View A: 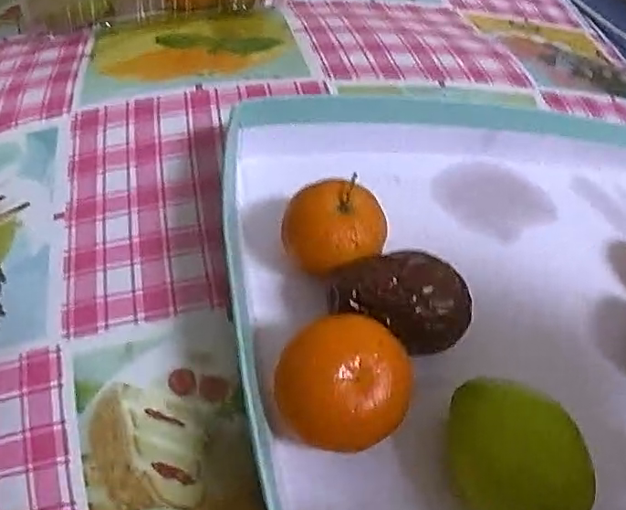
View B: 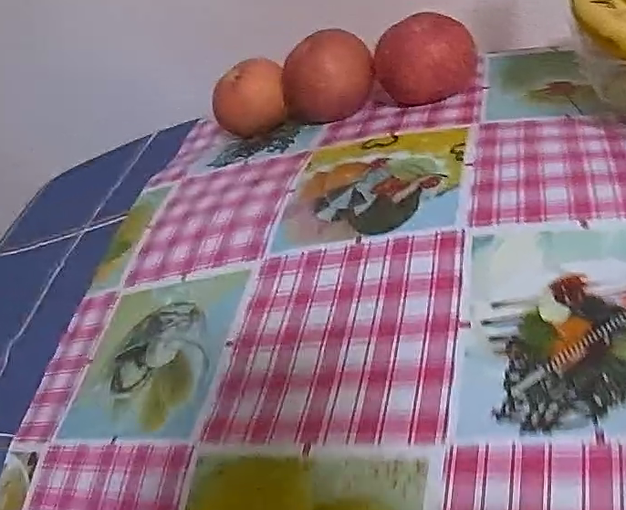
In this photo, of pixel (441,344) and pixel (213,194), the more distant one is pixel (213,194).
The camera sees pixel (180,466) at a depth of 25.4 centimeters.
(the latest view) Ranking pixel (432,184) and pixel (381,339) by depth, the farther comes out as pixel (432,184).
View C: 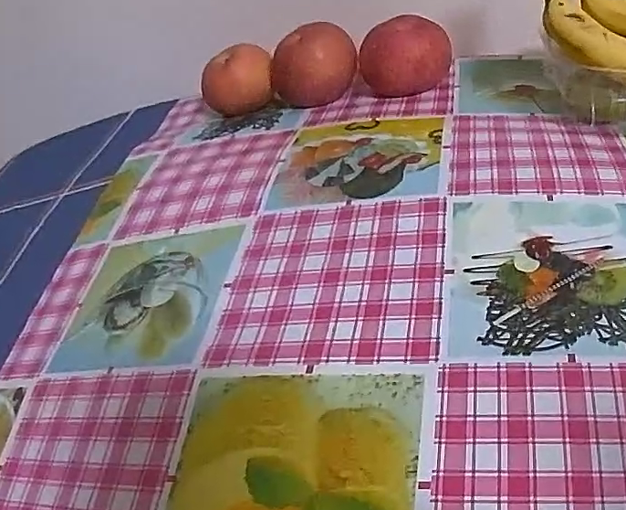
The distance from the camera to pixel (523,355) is 24.0 centimeters.
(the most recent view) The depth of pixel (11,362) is 34.8 centimeters.
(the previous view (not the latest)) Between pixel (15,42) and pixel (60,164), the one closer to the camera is pixel (15,42).
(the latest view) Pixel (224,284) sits 33.4 centimeters from the camera.
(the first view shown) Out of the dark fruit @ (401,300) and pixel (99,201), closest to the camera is the dark fruit @ (401,300).
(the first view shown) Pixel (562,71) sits 32.5 centimeters from the camera.
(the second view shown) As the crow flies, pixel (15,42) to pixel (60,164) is 18.3 centimeters.
